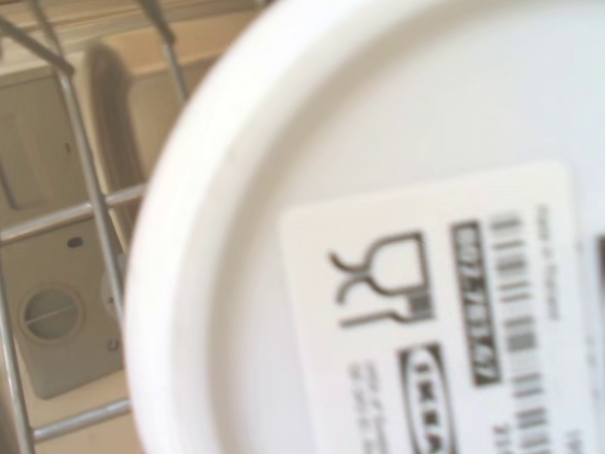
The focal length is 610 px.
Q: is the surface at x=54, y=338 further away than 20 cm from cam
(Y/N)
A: Y
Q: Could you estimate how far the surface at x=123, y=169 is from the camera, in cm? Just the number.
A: 42.8
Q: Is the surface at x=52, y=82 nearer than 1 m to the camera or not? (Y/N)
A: Y
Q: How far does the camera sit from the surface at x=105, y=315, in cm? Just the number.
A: 40.3
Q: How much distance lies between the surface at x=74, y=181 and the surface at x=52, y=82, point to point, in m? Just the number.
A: 0.064
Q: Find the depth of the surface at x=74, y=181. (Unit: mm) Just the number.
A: 396
